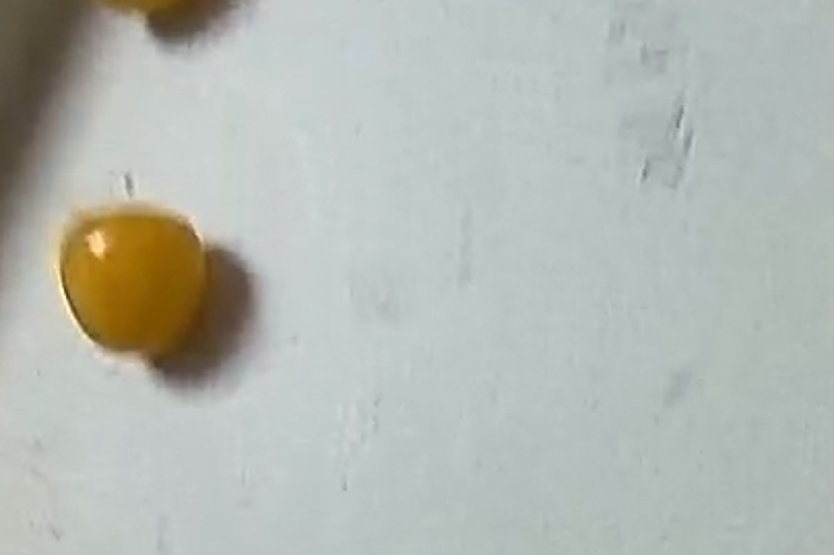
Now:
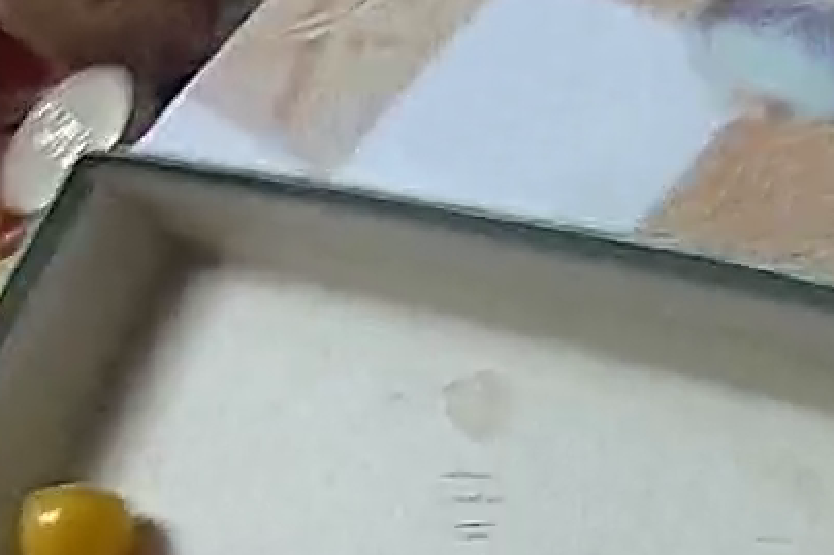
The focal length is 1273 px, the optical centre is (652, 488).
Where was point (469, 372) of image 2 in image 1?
out of view
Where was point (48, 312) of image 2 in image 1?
out of view
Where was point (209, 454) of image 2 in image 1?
out of view
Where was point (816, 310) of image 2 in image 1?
out of view
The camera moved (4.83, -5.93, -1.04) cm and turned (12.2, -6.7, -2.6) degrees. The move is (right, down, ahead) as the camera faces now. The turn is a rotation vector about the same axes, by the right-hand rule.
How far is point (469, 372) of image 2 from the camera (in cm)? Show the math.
Same point in image 1: out of view, so can't triangulate
Depth by eye ≈ 21.5 cm
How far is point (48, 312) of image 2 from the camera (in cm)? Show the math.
Same point in image 1: out of view, so can't triangulate
Depth by eye ≈ 22.7 cm
